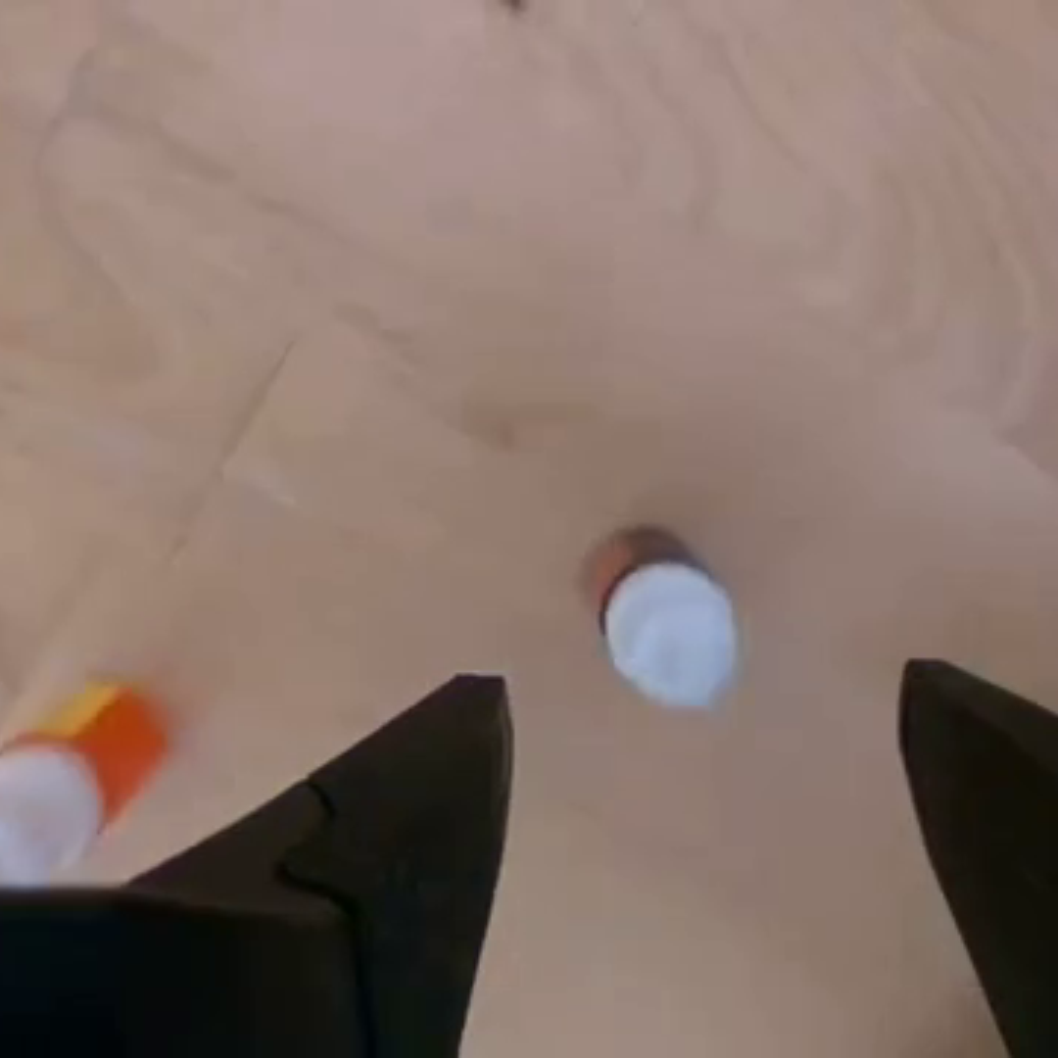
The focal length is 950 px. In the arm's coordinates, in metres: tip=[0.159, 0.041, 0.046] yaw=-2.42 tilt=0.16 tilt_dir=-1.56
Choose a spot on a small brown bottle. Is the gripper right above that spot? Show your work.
Small brown bottle: at (659, 621)
Where the gripper would land: (674, 617)
Offset right in the image ≈ -0.002 m
Offset up in the image ≈ 0.001 m
Image right, in the arm's axes = (cos(yaw), sin(yaw)) = (cos(-2.42), sin(-2.42)) = (-0.751, -0.661)
Image up, in the arm's axes = (-sin(yaw), cos(yaw)) = (0.661, -0.751)
Move = offset right × image right + offset up × image up = -0.002 × (-0.751, -0.661) + 0.001 × (0.661, -0.751) = (0.002, 0.001) m
Goal = tip + move = (0.159, 0.041) + (0.002, 0.001) = (0.161, 0.042) m
Length of the move = √(0.002² + 0.001²) = 0.002 m
Lined up (within 0.02 m)? 0.002 < 0.02, so yes
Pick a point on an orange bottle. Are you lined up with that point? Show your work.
Orange bottle: at (42, 792)
Where the gripper would land: (674, 617)
Offset right in the image ≈ -0.089 m
Offset up in the image ≈ -0.021 m
Image right, in the arm's axes = (cos(yaw), sin(yaw)) = (cos(-2.42), sin(-2.42)) = (-0.751, -0.661)
Image up, in the arm's axes = (-sin(yaw), cos(yaw)) = (0.661, -0.751)
Move = offset right × image right + offset up × image up = -0.089 × (-0.751, -0.661) + (-0.021) × (0.661, -0.751) = (0.053, 0.075) m
Goal = tip + move = (0.159, 0.041) + (0.053, 0.075) = (0.212, 0.116) m
Length of the move = √(0.053² + 0.075²) = 0.092 m
Lined up (within 0.02 m)? 0.092 ≥ 0.02, so no
